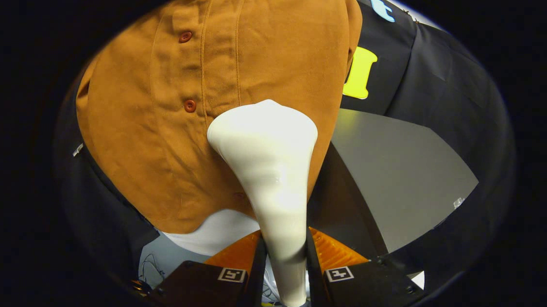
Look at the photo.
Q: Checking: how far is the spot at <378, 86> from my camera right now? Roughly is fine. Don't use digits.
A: Sixty-four centimetres
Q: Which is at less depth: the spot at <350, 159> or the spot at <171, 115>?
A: The spot at <171, 115>
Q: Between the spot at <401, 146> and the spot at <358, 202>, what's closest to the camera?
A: The spot at <358, 202>
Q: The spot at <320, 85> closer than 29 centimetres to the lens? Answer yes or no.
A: Yes
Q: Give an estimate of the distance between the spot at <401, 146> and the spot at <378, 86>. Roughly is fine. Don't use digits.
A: Sixty-eight centimetres
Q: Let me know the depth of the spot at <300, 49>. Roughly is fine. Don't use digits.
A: Thirteen centimetres
